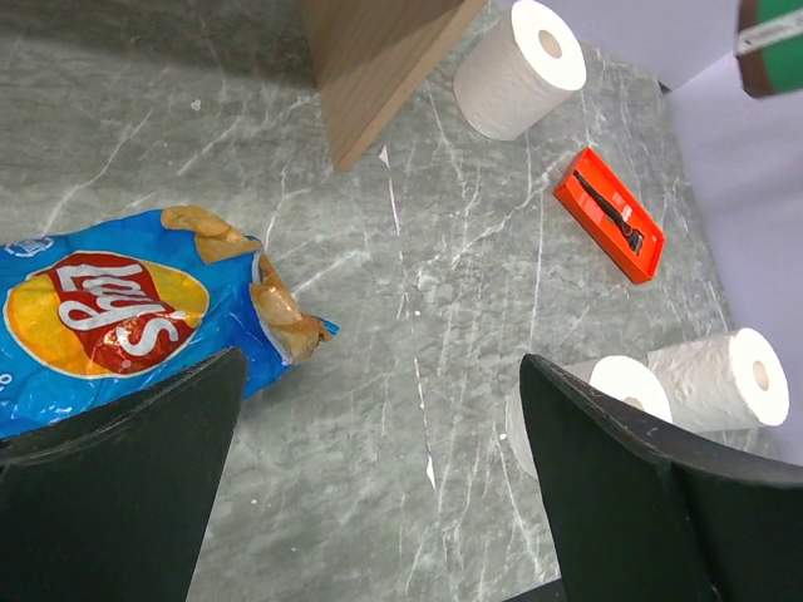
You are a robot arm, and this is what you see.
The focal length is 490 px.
[request] Sorting the image centre and the white roll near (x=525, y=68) by x descending, which comes first, the centre or the object?
[reply] the object
[request] If the camera wanted to lean toward the blue snack bag near (x=118, y=304), which way would it lean, left or right?
[reply] left
[request] Would a gripper entering from the right border of the photo reach the white roll sooner than one entering from the left border?
[reply] yes
